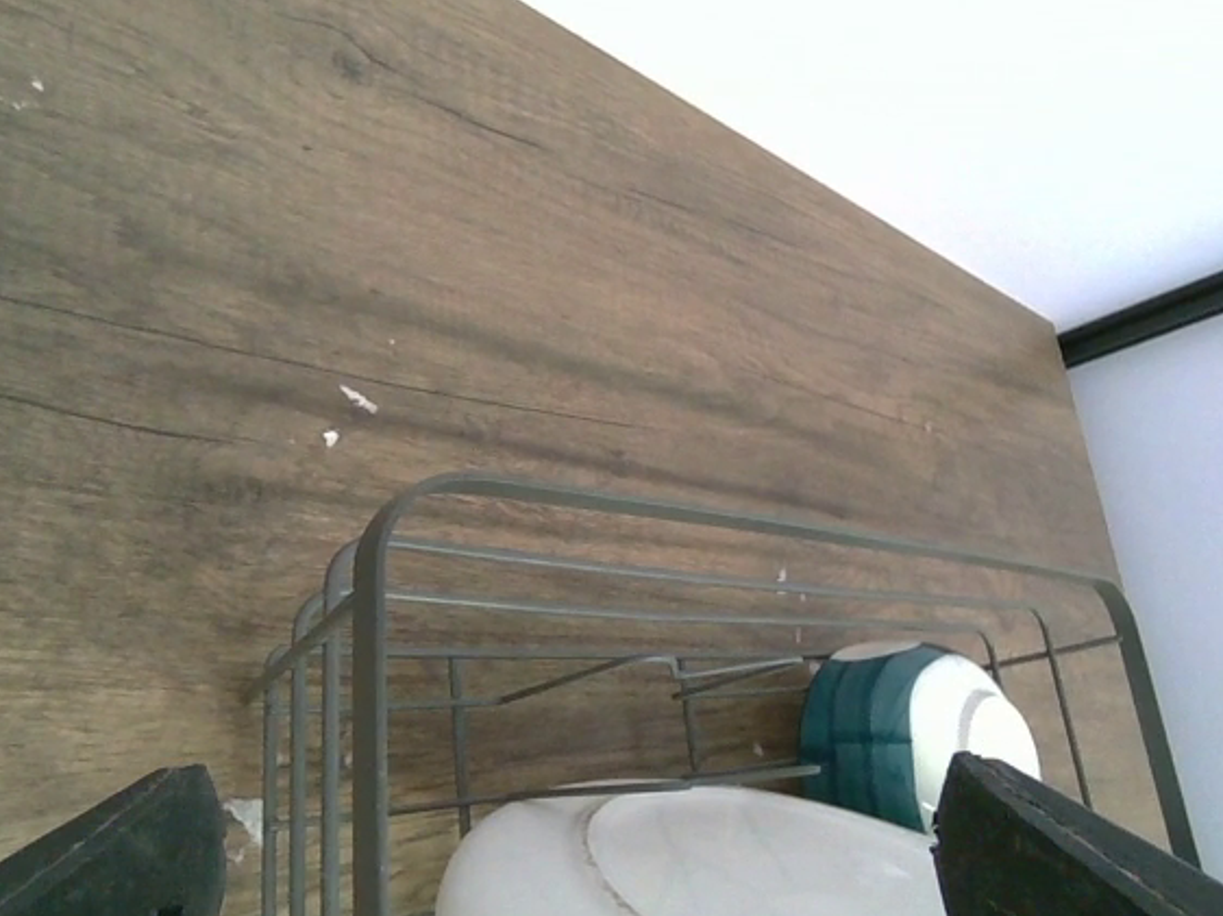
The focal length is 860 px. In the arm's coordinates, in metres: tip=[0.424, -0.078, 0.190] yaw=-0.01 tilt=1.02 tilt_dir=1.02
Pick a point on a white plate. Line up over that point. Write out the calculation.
White plate: pixel (708, 899)
Where the gripper would land: (148, 839)
Offset right in the image ≈ 0.102 m
Offset up in the image ≈ -0.015 m
Image right, in the arm's axes = (cos(yaw), sin(yaw)) = (cos(-0.01), sin(-0.01)) = (1.000, -0.010)
Image up, in the arm's axes = (-sin(yaw), cos(yaw)) = (0.010, 1.000)
Move = offset right · image right + offset up · image up = 0.102 · (1.000, -0.010) + (-0.015) · (0.010, 1.000) = (0.102, -0.016) m
Target = tip + move = (0.424, -0.078) + (0.102, -0.016) = (0.526, -0.094) m
Distance to move = √(0.102² + (-0.016)²) = 0.103 m
Lined up to begin with (within 0.02 m)? 0.103 ≥ 0.02, so no
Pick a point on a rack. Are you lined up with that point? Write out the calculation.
Rack: pixel (640, 649)
Where the gripper would land: (148, 839)
Offset right in the image ≈ 0.179 m
Offset up in the image ≈ 0.075 m
Image right, in the arm's axes = (cos(yaw), sin(yaw)) = (cos(-0.01), sin(-0.01)) = (1.000, -0.010)
Image up, in the arm's axes = (-sin(yaw), cos(yaw)) = (0.010, 1.000)
Move = offset right · image right + offset up · image up = 0.179 · (1.000, -0.010) + 0.075 · (0.010, 1.000) = (0.180, 0.073) m
Target = tip + move = (0.424, -0.078) + (0.180, 0.073) = (0.604, -0.005) m
Distance to move = √(0.180² + 0.073²) = 0.194 m
Lined up (within 0.02 m)? 0.194 ≥ 0.02, so no
